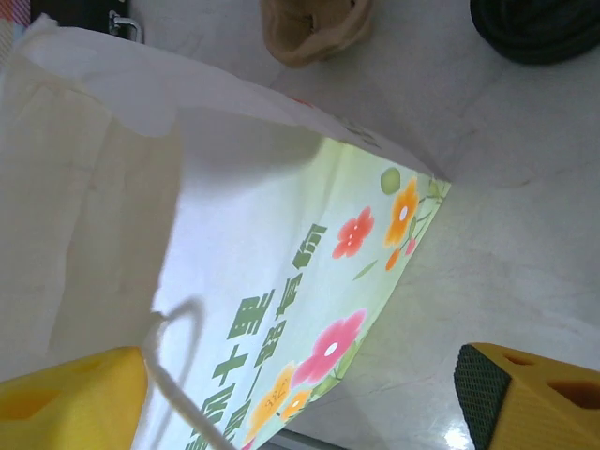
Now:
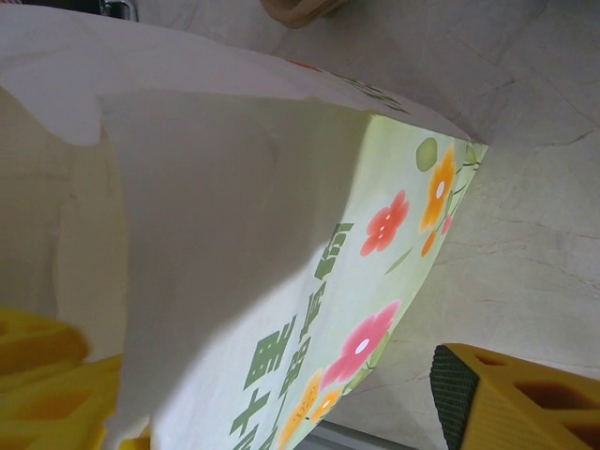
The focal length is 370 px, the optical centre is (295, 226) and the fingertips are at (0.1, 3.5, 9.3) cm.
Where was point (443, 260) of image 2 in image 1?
[408, 281]
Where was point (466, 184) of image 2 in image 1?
[430, 214]
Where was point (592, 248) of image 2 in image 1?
[532, 277]
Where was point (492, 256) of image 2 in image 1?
[451, 280]
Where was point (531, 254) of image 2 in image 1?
[483, 279]
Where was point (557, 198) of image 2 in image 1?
[505, 232]
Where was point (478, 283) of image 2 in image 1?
[438, 303]
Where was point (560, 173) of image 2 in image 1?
[508, 212]
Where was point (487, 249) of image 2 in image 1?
[446, 273]
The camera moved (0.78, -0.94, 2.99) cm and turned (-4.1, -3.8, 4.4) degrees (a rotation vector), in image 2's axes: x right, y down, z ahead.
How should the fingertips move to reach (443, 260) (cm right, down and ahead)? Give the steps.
Same point in image 1: (408, 281)
Lens distortion: small
Without the rotation = (408, 281) rotated by (4.1, 3.8, -4.4) degrees = (437, 245)
Disparity in y = 245 − 260 = -15 px
Pixels from centre = 245 − 226 = 19 px
Depth = (focal length × move down − pixels from centre × move ahead) / disparity = (370 × (-0.94) − 19 × 2.99) / (-15) = (-347.8 − 56.81) / (-15) = -404.61 / (-15) = 27.0 cm
Right of the camera = (x − centre x) × depth / focal length = (443 − 295) × 27.0 / 370 = 10.8 cm
Down from the camera = (y − centre y) × depth / focal length = (260 − 226) × 27.0 / 370 = 2.5 cm
From the fingertips = (right, down, depth) − fingertips = (10.8, 2.5, 27.0) − (0.1, 3.5, 9.3) = (10.7, -1.0, 17.7) cm
Would closing now pinch that exact spot? no
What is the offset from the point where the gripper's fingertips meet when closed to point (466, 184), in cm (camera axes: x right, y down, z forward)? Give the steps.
Same point in image 1: (430, 214)
Lens distortion: small
Without the rotation = (430, 214) rotated by (4.1, 3.8, -4.4) degrees = (457, 175)
Disparity in x = 457 − 466 = -9 px, too small to triangulate
Depth ≈ 24.9 cm
Right of the camera = (x − centre x) × depth / focal length = (466 − 295) × 24.9 / 370 = 11.5 cm
Down from the camera = (y − centre y) × depth / focal length = (184 − 226) × 24.9 / 370 = -2.8 cm
From the fingertips = (right, down, depth) − fingertips = (11.5, -2.8, 24.9) − (0.1, 3.5, 9.3) = (11.4, -6.3, 15.6) cm
Would closing now pinch that exact spot? no
